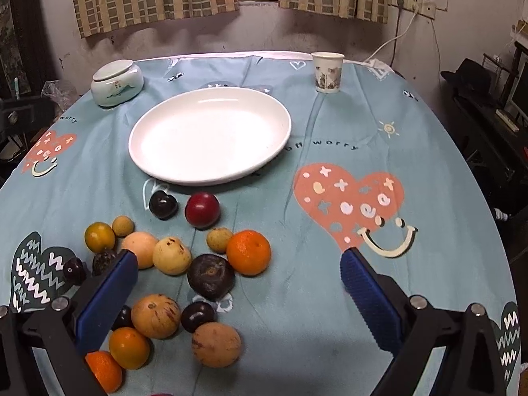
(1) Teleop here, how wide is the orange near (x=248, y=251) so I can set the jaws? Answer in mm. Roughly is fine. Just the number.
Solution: 42
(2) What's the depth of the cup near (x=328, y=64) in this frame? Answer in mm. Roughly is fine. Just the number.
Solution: 440
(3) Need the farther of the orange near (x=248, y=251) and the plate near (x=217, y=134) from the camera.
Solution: plate
